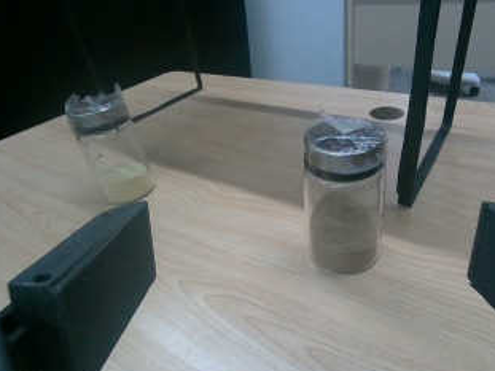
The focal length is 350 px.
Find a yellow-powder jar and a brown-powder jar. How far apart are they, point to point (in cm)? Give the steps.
Yellow-powder jar: pixel (109, 147), depth ≈ 38.0 cm
Brown-powder jar: pixel (342, 199), depth ≈ 25.2 cm
Gap in the image plane ≈ 24.0 cm
Depth gap = 38.0 - 25.2 = 12.8 cm
Straight-line distance = √(gap in the image plane² + depth gap²) = √(24.0² + 12.8²) = 27.2 cm
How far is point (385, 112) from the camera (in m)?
0.57
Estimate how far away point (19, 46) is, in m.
1.04
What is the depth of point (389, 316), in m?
0.26
